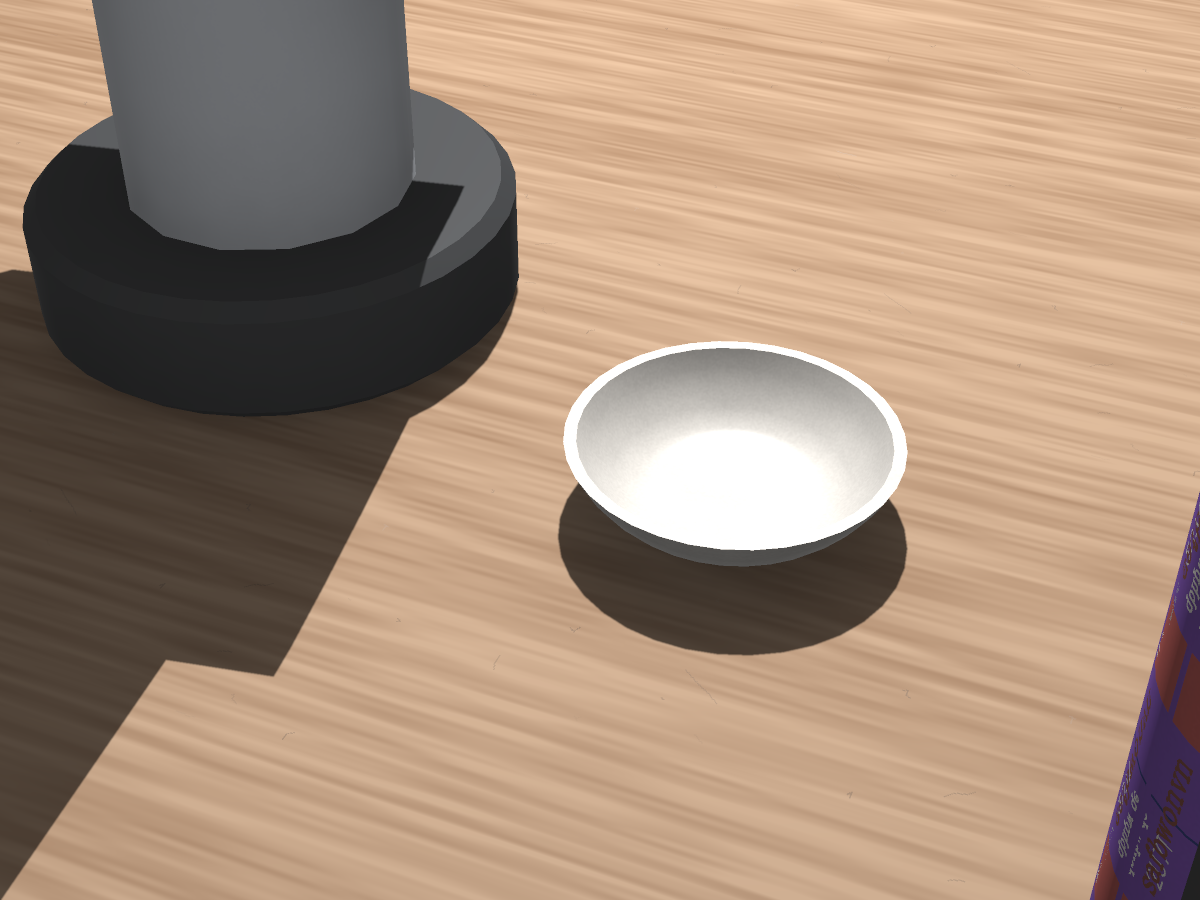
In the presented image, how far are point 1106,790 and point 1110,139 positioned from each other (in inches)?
11.14

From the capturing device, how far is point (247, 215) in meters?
0.445

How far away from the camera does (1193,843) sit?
27.6cm

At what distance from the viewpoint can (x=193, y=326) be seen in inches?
17.02

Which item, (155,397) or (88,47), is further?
(88,47)

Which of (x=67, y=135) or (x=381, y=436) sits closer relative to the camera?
(x=381, y=436)

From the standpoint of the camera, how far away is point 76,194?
473 millimetres

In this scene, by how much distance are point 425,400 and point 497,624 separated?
0.087 metres

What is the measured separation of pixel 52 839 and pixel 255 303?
0.144 meters

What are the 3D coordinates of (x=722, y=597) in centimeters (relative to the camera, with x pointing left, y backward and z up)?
(-2.8, -39.9, -3.3)

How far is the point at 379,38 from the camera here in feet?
1.436

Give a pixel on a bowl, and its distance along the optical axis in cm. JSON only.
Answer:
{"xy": [734, 451], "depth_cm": 43.5}

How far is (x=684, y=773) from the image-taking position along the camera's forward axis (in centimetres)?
35.8

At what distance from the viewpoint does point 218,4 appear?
1.346ft

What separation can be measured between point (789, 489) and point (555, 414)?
0.067 m

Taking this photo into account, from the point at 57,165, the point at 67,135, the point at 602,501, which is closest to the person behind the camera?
the point at 602,501

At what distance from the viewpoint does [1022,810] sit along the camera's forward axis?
350 mm

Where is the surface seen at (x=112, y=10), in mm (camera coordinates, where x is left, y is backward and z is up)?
(117, -424, 105)
